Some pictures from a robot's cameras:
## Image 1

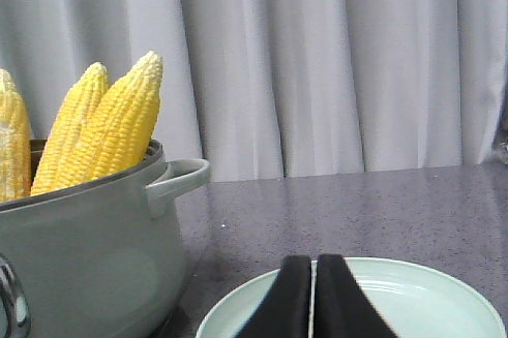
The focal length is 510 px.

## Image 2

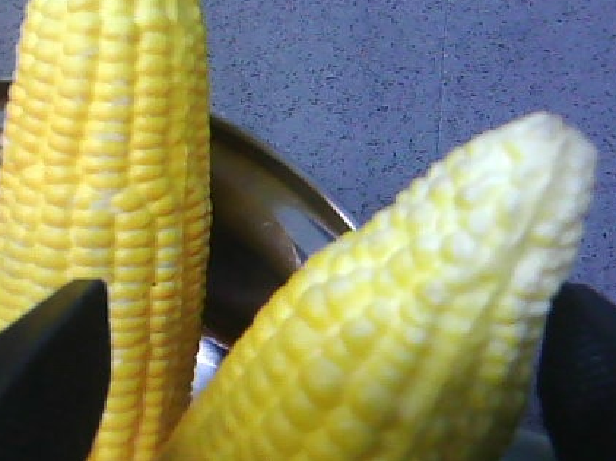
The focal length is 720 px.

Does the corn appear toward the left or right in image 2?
left
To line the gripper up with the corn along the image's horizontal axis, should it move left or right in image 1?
left
